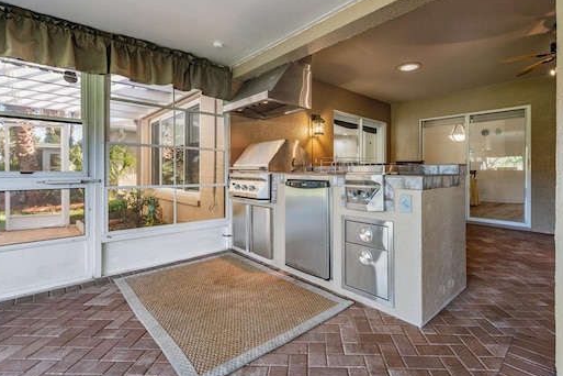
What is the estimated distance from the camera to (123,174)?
3.08m

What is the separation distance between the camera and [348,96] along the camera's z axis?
4.79 meters

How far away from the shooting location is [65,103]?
2749mm

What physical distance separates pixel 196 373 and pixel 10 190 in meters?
2.35

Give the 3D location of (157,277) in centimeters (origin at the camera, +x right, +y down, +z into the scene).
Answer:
(-122, 88, 286)

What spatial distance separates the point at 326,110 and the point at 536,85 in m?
3.42

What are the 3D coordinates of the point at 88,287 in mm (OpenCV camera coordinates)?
(-1761, 906, 2703)

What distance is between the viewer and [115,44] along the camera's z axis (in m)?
2.72

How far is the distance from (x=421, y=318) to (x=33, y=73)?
379 cm

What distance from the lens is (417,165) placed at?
2949 millimetres

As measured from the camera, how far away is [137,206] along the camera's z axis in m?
3.19

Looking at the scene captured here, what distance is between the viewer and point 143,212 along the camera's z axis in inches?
127

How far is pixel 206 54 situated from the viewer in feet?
10.5

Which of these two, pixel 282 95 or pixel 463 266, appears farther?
pixel 282 95

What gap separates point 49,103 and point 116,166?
30.4 inches

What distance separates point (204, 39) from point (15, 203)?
228cm

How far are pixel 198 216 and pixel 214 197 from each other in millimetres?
321

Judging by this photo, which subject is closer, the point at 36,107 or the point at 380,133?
the point at 36,107

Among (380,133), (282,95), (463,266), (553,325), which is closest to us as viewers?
(553,325)

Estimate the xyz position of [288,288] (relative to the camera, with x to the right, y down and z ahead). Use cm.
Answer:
(7, 90, 250)

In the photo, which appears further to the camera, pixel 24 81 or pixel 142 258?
pixel 142 258

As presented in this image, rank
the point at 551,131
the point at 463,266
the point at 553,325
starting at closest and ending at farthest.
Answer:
the point at 553,325, the point at 463,266, the point at 551,131

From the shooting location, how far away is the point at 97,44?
2.64 metres
